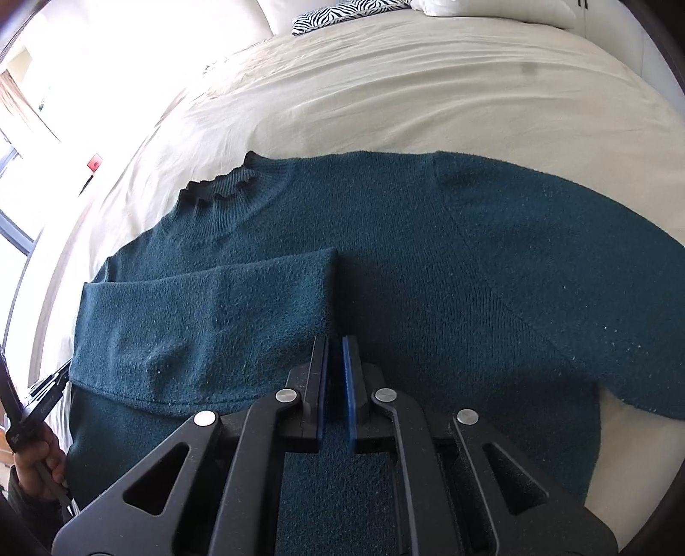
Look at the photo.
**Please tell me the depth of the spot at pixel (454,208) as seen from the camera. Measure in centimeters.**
about 14.4 centimeters

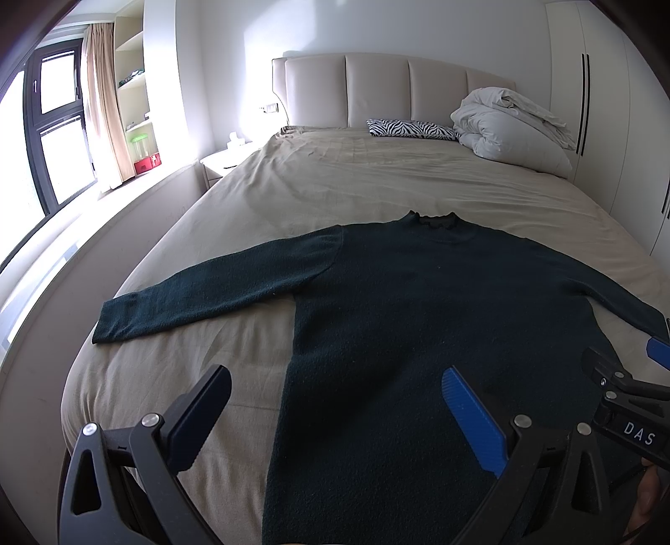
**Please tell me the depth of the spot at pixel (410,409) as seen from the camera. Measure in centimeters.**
about 21.7 centimeters

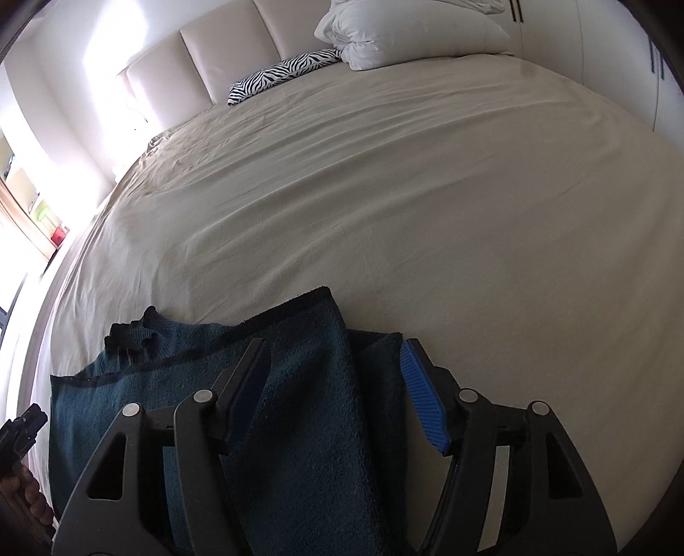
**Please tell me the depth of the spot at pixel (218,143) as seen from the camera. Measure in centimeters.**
about 61.3 centimeters

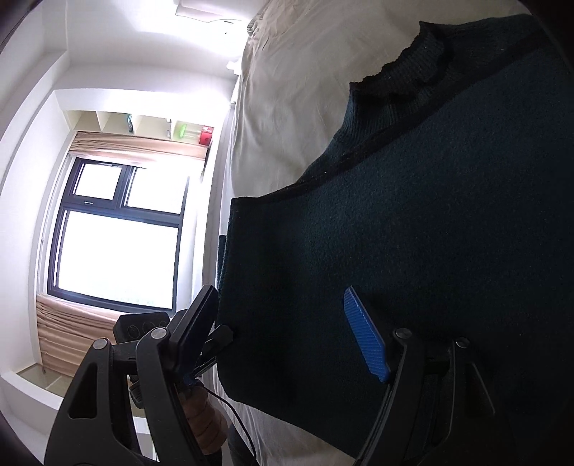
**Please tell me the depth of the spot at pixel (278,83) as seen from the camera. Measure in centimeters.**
about 38.9 centimeters

